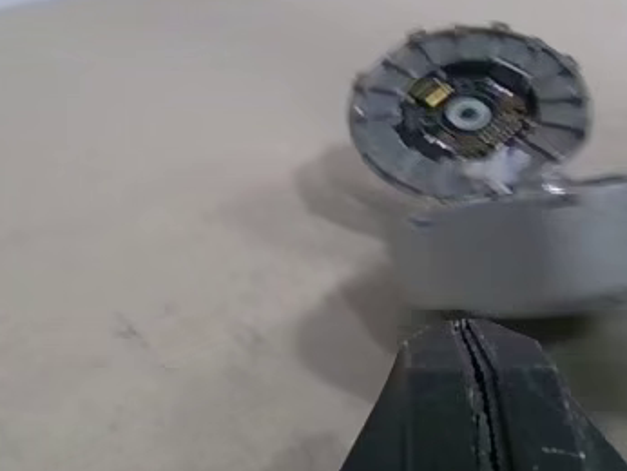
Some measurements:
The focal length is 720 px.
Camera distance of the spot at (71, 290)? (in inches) about 9.5 in
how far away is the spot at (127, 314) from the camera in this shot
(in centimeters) about 22.9 cm
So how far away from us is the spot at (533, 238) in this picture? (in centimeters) about 16.1 cm
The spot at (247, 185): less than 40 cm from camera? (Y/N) Y
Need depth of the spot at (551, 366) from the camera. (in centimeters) about 7.6 cm
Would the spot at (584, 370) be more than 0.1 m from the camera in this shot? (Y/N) Y
